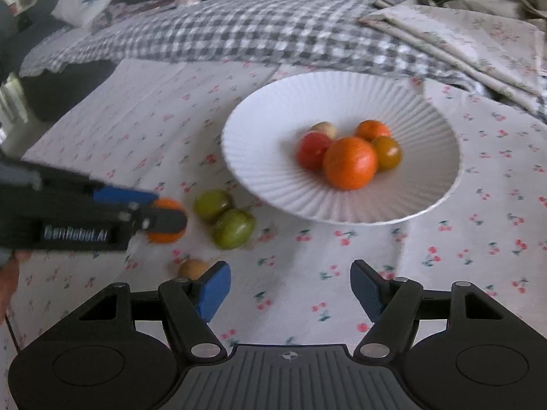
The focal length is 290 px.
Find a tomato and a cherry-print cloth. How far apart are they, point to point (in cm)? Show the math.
Tomato: pixel (313, 146), depth ~ 24.1 cm
Cherry-print cloth: pixel (512, 232), depth ~ 19.7 cm
Difference in the image plane ~ 19.1 cm
Depth difference = 24.1 - 19.7 = 4.4 cm
Distance = sqrt(difference in the image plane**2 + depth difference**2) = sqrt(19.1**2 + 4.4**2) = 19.6 cm
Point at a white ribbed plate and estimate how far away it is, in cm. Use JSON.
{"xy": [261, 134], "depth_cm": 26.7}
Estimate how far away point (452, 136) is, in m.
0.234
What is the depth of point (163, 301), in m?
0.077
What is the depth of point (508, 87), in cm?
30.0
